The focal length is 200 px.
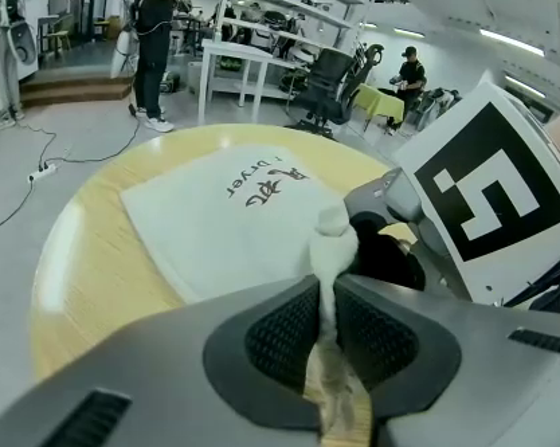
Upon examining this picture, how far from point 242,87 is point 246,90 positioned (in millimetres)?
121

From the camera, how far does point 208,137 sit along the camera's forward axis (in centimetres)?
35.8

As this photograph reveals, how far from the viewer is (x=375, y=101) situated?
7.961 feet

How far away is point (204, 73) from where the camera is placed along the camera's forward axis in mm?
1402

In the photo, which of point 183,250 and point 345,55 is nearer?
point 183,250

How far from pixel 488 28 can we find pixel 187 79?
235.92 inches

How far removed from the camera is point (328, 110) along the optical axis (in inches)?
66.17

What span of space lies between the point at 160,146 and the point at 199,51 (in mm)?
4567

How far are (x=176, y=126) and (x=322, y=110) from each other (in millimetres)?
1438

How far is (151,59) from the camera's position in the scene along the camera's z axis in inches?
51.36

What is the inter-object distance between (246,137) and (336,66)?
233.0cm

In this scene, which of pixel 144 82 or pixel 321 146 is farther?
pixel 144 82

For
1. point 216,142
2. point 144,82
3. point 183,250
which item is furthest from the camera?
point 144,82

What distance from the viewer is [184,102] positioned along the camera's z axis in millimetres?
2194

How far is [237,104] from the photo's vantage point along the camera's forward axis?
2463 millimetres

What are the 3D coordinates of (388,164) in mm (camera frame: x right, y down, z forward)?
(1409, -742, 2314)

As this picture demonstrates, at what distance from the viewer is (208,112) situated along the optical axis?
213.1 centimetres

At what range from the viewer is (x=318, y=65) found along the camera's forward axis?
1842 millimetres

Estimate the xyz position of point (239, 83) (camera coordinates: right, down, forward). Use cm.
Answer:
(-66.1, -195.9, 251.5)

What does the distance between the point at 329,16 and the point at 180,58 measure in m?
2.646

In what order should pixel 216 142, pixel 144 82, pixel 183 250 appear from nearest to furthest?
pixel 183 250 → pixel 216 142 → pixel 144 82

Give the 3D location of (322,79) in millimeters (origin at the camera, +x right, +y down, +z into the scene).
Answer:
(460, -1702, 1992)
